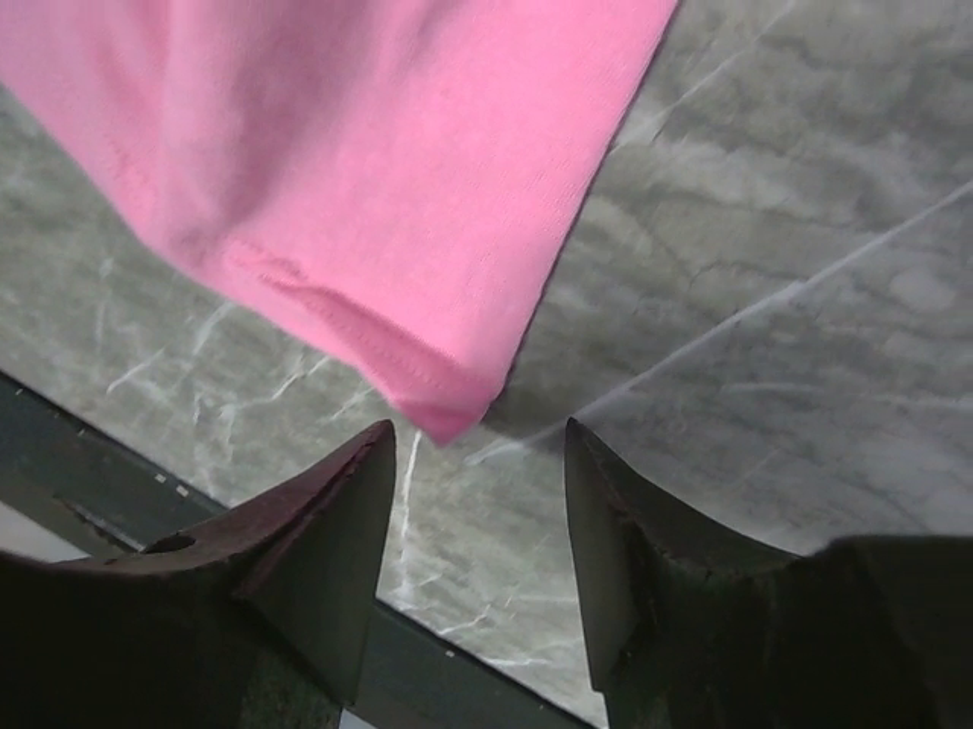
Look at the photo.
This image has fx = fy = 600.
- lateral move to align with the pink cloth at [367, 167] (inches; positive means right): -0.9
- the pink cloth at [367, 167] depth along approach from the fingertips (inches): 1.3
